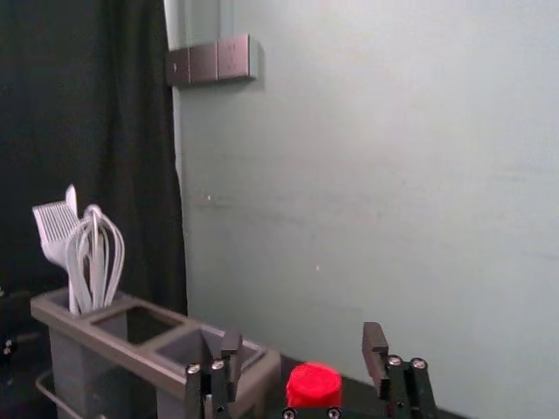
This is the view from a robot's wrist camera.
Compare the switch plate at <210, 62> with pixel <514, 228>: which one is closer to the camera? pixel <514, 228>
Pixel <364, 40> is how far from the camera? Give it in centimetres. 68.0 cm
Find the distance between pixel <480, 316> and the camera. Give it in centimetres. 64.3 cm
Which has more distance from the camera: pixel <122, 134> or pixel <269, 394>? pixel <122, 134>
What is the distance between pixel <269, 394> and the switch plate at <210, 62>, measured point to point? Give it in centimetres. 78.1 cm
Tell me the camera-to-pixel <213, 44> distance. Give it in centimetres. 81.0 cm
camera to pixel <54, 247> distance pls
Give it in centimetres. 29.2 cm
